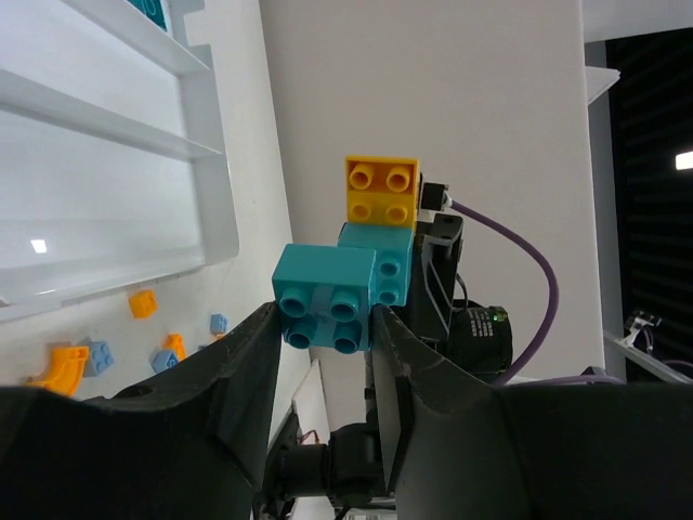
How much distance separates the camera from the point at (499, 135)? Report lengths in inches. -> approx. 29.2 in
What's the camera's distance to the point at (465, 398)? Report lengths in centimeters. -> approx. 3.9 cm
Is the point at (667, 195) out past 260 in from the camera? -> no
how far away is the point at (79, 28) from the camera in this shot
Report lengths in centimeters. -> approx. 27.4 cm
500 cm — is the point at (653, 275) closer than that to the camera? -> yes
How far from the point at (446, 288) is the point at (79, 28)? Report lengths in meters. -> approx. 0.297 m
